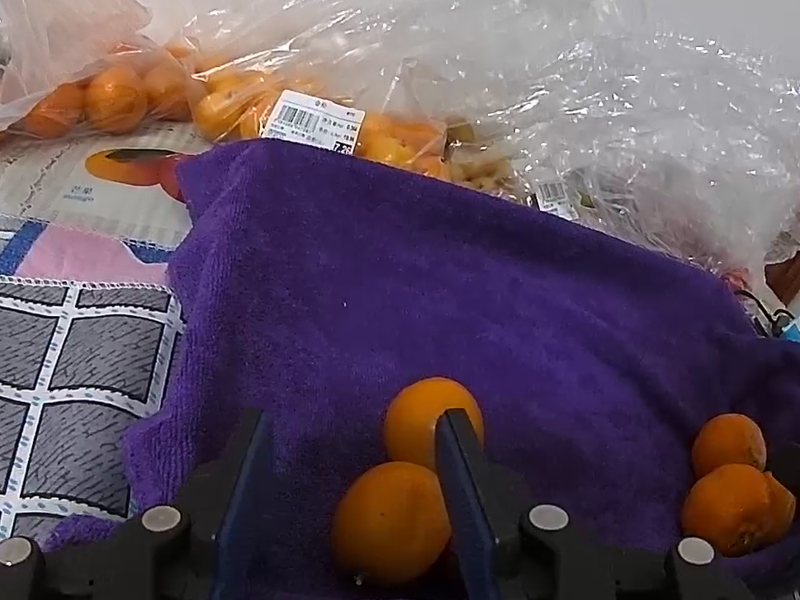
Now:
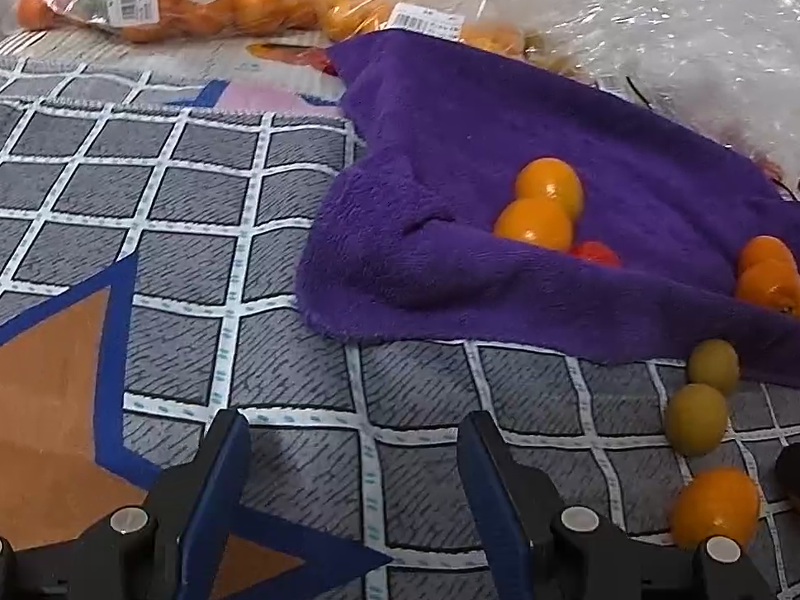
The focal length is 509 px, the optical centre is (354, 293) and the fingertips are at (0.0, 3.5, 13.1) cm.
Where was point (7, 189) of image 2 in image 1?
out of view
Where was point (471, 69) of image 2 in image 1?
[362, 193]
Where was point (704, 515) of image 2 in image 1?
out of view
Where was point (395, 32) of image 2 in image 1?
[260, 147]
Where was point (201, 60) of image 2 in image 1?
[25, 185]
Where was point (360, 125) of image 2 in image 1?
[186, 309]
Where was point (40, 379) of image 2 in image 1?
out of view
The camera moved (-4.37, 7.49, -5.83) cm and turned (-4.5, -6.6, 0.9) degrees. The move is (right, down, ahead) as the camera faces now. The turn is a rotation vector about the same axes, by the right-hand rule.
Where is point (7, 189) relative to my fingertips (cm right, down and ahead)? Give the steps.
Same point in image 1: out of view, so can't triangulate
Depth by eye ≈ 17.7 cm
Right of the camera ≈ -14.8 cm
Down from the camera ≈ -4.5 cm
From the fingertips = (right, down, depth) - fingertips = (-14.8, -4.5, 17.7) - (0.0, 3.5, 13.1) = (-14.8, -8.0, 4.6) cm
Is that point where the fingertips would close? no
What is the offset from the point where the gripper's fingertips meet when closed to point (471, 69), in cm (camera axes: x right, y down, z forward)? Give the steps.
Same point in image 1: (362, 193)
Lens distortion: too large to triangulate
Depth by eye ≈ 29.4 cm
Right of the camera ≈ 7.4 cm
Down from the camera ≈ -14.2 cm
From the fingertips = (right, down, depth) - fingertips = (7.4, -14.2, 29.4) - (0.0, 3.5, 13.1) = (7.4, -17.7, 16.3) cm
Is that point where the fingertips would close? no
